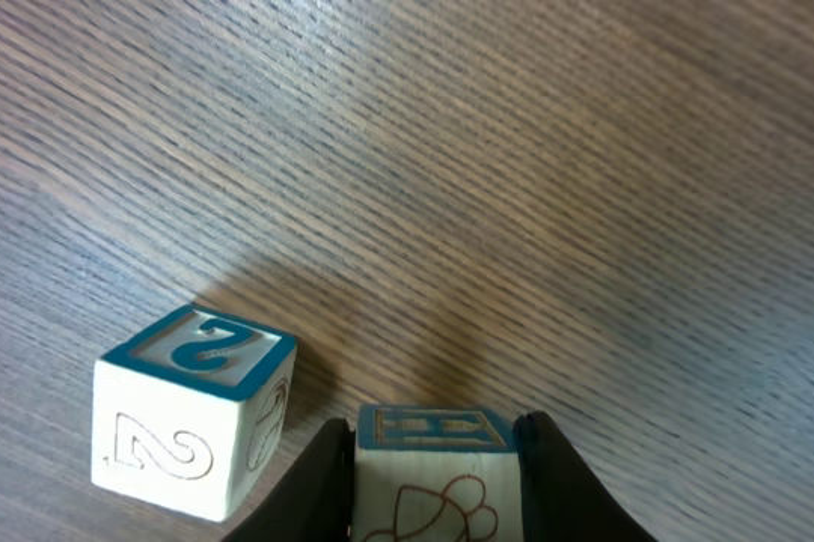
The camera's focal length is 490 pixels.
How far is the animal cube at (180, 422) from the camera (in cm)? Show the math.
True span ≈ 4.1 cm
Edges: (158, 503), (213, 310)
Span in pixels = √((213 − 158)² + (503 − 310)²) = 201 px
Depth = focal length × true span ÷ span in pixels = 490 × 4.1 ÷ 201 = 10.0 cm
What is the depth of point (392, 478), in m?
0.082
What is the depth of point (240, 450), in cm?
9.4
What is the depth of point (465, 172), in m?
0.101
